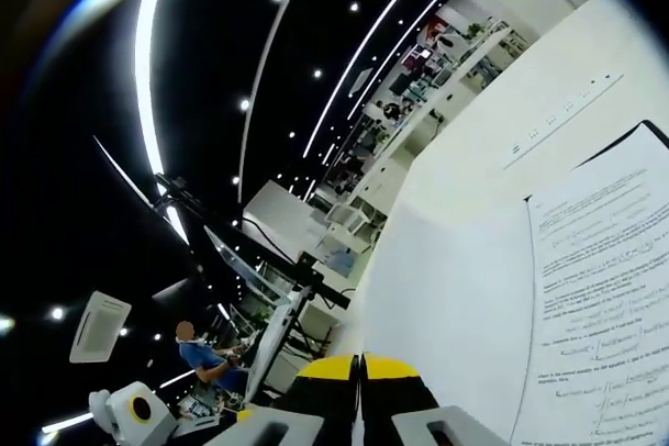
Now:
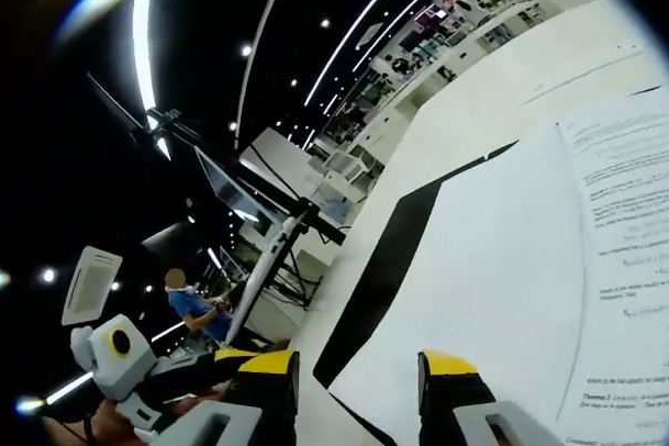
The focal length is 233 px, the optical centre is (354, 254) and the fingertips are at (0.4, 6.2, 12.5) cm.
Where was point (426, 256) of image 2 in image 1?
[408, 326]
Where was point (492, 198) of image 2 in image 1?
[466, 278]
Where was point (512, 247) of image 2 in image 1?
[475, 329]
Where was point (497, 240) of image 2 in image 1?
[465, 320]
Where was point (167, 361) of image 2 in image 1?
[189, 423]
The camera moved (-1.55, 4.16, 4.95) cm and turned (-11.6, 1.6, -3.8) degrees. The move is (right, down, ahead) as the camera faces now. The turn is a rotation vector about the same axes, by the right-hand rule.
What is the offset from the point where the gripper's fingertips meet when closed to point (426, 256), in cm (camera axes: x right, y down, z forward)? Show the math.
In image 1: (408, 326)
Lens distortion: too large to triangulate
Depth: about 23.7 cm
Right of the camera: about 7.7 cm
Down from the camera: about 0.2 cm
Offset = (right, down, depth) - fingertips = (7.7, 0.2, 23.7) - (0.4, 6.2, 12.5) = (7.3, -6.0, 11.2) cm
Between the fingers? no
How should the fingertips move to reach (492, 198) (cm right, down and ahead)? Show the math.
In image 1: (466, 278)
Lens distortion: too large to triangulate
Depth: about 19.0 cm
Right of the camera: about 13.3 cm
Down from the camera: about -5.4 cm
Offset = (right, down, depth) - fingertips = (13.3, -5.4, 19.0) - (0.4, 6.2, 12.5) = (12.9, -11.6, 6.5) cm
Between the fingers? no
